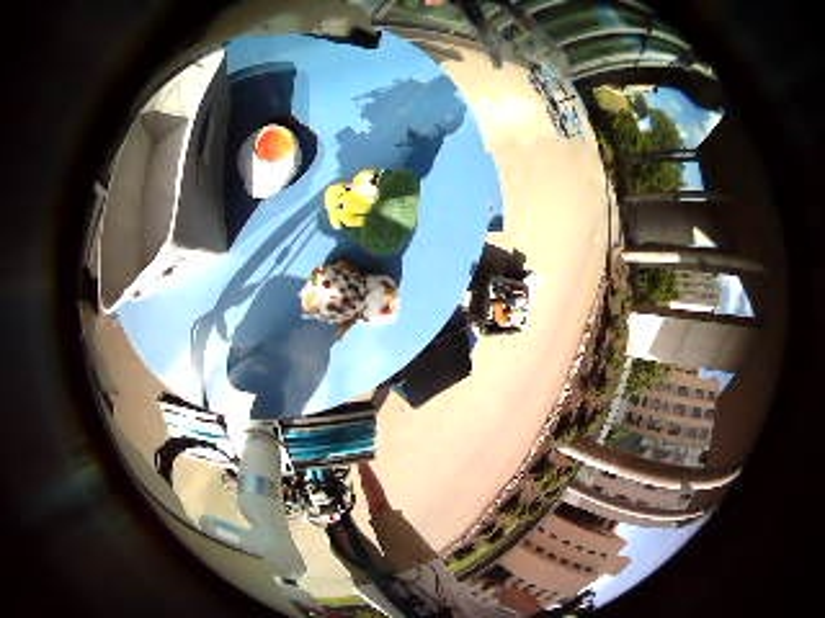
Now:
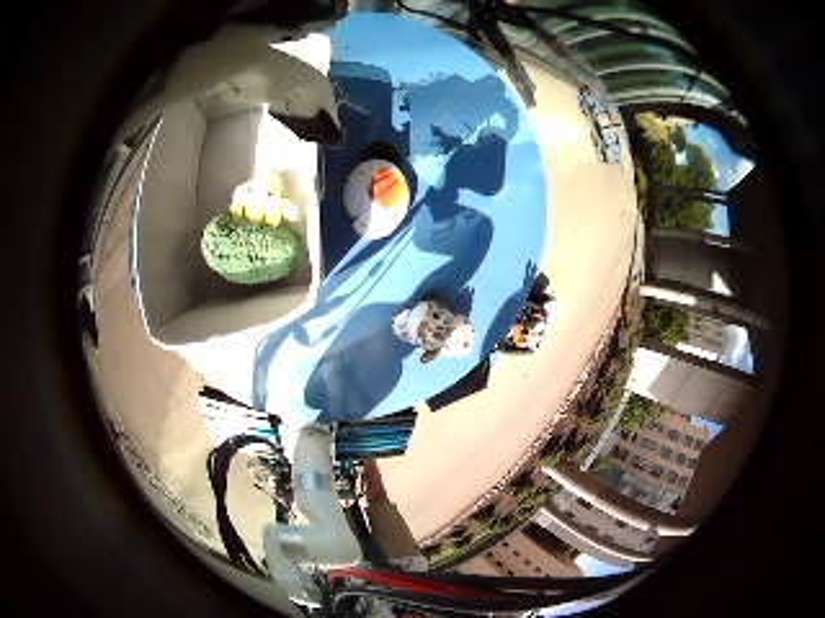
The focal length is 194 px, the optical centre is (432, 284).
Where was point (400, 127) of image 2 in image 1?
[302, 99]
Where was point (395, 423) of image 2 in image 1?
[352, 421]
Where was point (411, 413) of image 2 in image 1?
[367, 407]
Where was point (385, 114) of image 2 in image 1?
[287, 93]
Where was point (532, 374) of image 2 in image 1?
[524, 354]
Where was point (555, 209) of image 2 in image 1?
[519, 185]
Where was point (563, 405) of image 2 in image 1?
[565, 382]
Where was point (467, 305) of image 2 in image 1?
[399, 266]
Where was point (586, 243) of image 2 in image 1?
[558, 216]
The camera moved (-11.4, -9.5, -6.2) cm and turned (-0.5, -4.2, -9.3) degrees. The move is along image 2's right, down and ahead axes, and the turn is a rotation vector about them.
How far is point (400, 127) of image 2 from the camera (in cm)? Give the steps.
Match in image 1: (302, 99)
Lens distortion: too large to triangulate
Estimated depth ~ 30.5 cm
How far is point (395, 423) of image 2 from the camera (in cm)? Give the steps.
Match in image 1: (352, 421)
Lens distortion: too large to triangulate
Estimated depth ~ 46.0 cm
